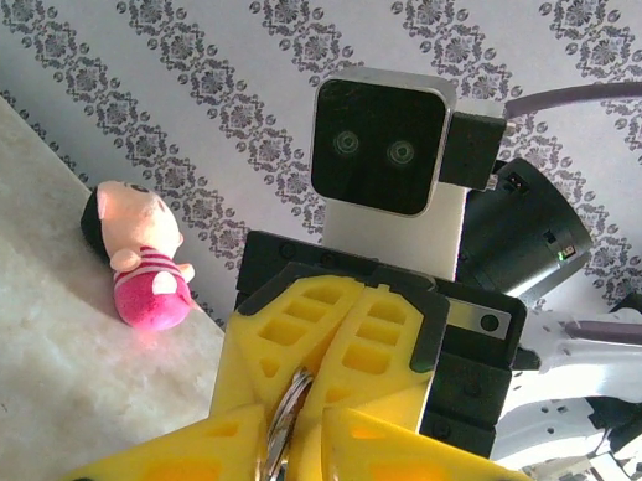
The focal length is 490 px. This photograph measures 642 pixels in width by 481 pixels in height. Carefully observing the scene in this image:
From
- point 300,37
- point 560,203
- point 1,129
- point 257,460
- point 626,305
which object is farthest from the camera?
point 300,37

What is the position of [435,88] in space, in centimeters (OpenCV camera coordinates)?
(3.5, -4.6, 15.1)

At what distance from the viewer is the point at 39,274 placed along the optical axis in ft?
1.502

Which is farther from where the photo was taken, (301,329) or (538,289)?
(538,289)

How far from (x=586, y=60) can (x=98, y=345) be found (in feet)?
2.148

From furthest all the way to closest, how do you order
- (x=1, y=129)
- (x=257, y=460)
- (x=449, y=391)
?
1. (x=1, y=129)
2. (x=449, y=391)
3. (x=257, y=460)

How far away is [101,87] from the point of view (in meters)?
0.664

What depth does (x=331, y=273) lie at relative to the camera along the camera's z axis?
15.5 cm

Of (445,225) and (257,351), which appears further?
(445,225)

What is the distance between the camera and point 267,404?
0.327ft

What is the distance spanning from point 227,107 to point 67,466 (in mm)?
478

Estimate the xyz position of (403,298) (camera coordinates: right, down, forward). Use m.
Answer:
(0.024, 0.017, 0.146)

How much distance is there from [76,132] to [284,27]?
0.330 metres

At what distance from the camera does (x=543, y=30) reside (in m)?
0.612

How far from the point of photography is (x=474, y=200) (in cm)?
23.9

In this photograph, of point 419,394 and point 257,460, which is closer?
point 257,460

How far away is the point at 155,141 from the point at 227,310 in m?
0.274

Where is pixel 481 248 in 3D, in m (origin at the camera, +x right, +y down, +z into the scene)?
(0.074, 0.004, 0.230)

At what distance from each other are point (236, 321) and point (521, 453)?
0.396 meters

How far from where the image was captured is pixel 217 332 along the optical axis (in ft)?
2.179

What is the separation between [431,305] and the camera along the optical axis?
0.472 ft

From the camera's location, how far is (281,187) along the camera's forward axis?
69.7cm

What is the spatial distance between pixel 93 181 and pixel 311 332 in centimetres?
67.6
